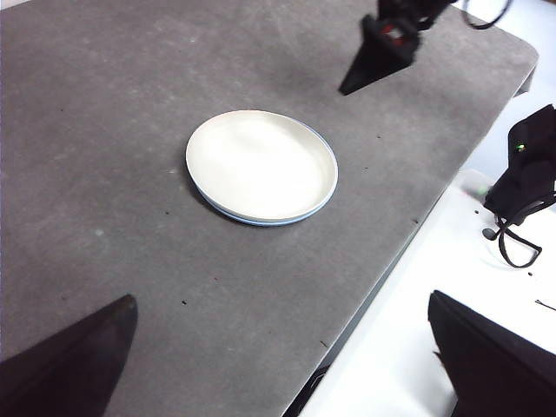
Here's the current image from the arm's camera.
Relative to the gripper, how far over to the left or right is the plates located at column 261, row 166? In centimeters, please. 3 cm to the left to line up with the plates located at column 261, row 166.
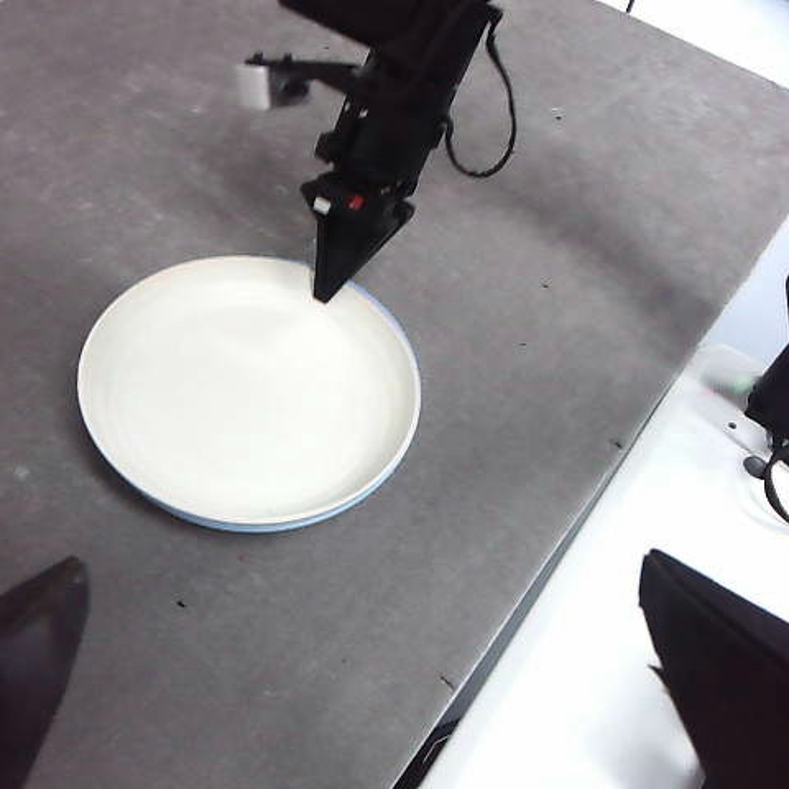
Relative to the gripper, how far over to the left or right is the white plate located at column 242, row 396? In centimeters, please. 9 cm to the left to line up with the white plate located at column 242, row 396.
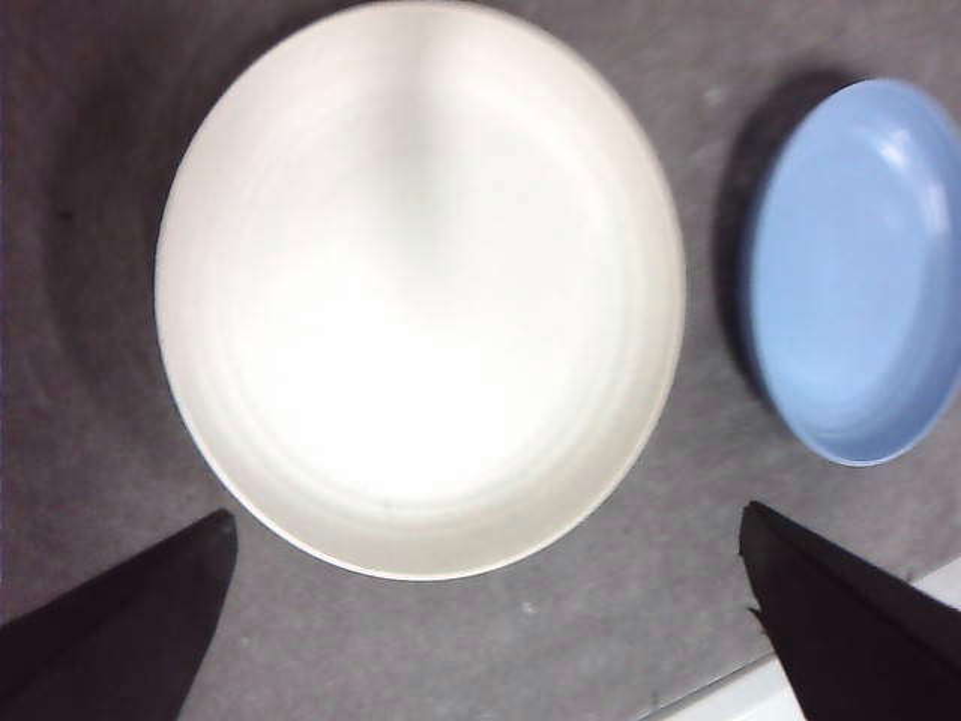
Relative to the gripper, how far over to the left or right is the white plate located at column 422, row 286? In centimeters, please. 3 cm to the left to line up with the white plate located at column 422, row 286.
